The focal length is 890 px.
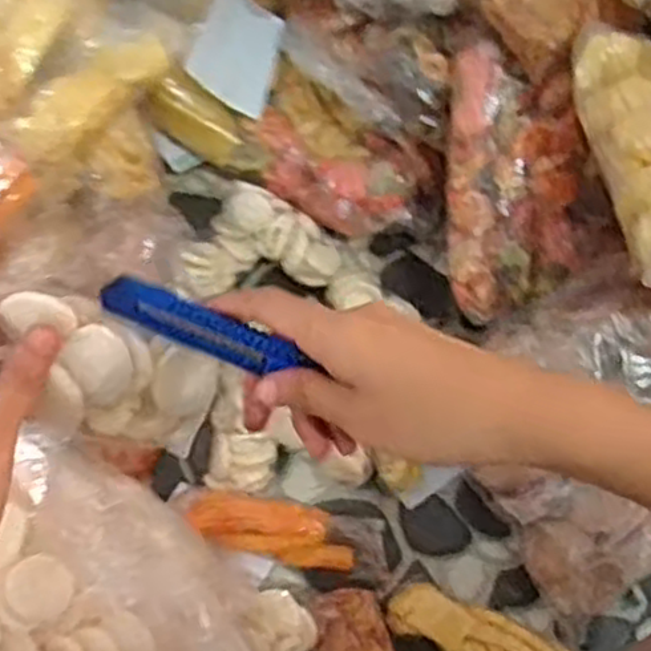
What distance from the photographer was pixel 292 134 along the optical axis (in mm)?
738

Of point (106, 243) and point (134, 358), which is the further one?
point (106, 243)

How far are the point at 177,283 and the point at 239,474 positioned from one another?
5.99 inches

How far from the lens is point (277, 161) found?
73.4 cm

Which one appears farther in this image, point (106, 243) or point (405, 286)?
point (405, 286)

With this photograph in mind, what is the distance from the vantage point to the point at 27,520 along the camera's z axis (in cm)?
51.5

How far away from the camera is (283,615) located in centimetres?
62.0

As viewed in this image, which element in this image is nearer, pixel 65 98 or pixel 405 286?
pixel 65 98

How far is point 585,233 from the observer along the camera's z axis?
2.149 feet

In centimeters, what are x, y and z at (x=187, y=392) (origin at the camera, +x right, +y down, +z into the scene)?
(-6.3, 3.0, 40.1)

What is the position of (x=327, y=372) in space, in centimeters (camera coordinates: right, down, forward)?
(0.0, 1.8, 35.0)

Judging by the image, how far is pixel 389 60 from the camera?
0.677 m

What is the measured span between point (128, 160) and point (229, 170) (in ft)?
0.364

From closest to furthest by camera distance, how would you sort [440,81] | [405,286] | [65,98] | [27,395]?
[27,395] → [65,98] → [440,81] → [405,286]

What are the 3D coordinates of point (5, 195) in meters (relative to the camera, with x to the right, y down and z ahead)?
(-0.218, -0.089, 0.589)

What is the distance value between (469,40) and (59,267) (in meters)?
0.335

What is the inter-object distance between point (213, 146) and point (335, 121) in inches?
4.12

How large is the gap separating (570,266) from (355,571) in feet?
0.889

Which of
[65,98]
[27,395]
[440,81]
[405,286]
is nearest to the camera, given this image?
[27,395]

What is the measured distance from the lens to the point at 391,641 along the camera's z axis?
634 millimetres

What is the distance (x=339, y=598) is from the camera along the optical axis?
0.639 meters

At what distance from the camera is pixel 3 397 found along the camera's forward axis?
13.86 inches

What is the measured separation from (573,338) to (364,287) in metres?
0.160
